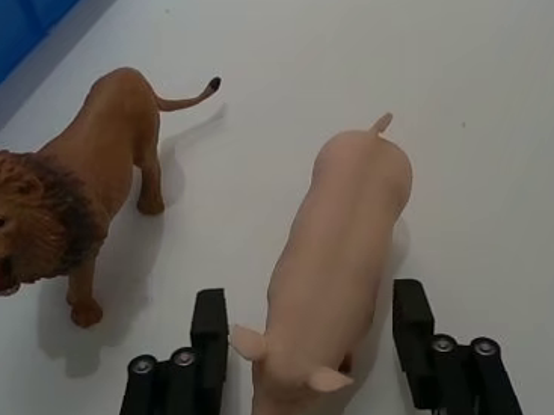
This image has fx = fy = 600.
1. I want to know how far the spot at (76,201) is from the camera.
14.5 cm
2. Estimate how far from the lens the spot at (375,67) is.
24.7 cm
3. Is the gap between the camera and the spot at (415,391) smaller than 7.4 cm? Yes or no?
no
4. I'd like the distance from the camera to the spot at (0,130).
22.7 cm
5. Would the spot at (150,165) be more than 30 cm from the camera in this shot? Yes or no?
no
